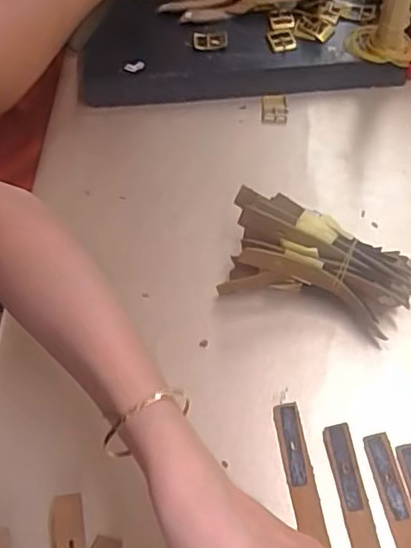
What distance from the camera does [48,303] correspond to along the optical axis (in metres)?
0.30

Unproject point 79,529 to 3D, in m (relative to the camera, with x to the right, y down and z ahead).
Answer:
(-0.074, 0.151, 0.312)

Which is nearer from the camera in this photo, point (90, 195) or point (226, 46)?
point (90, 195)

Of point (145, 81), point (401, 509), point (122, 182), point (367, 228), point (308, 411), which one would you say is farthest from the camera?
point (145, 81)

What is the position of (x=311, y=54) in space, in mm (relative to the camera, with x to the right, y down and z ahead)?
(102, -204, 545)

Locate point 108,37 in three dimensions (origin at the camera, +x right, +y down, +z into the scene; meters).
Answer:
(-0.088, -0.214, 0.549)

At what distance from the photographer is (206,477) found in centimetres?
24.8

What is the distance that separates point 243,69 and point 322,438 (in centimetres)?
35.9

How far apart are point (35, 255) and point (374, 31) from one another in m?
0.40

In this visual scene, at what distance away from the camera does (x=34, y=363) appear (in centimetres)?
40.0

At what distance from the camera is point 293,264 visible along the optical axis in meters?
0.39

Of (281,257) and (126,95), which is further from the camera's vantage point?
(126,95)

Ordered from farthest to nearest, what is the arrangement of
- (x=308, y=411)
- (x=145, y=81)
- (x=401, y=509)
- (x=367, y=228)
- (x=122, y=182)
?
(x=145, y=81) → (x=122, y=182) → (x=367, y=228) → (x=308, y=411) → (x=401, y=509)

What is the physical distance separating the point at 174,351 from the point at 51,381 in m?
0.09

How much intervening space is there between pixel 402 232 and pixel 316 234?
0.09m

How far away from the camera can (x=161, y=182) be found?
0.49 metres

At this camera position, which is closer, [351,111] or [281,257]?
[281,257]

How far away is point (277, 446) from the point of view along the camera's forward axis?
1.129 ft

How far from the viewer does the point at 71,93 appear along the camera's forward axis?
0.56 meters

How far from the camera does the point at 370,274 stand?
0.37 meters

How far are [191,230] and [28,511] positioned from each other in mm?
244

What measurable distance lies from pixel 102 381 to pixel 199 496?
0.08 metres

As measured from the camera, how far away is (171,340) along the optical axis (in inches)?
15.67
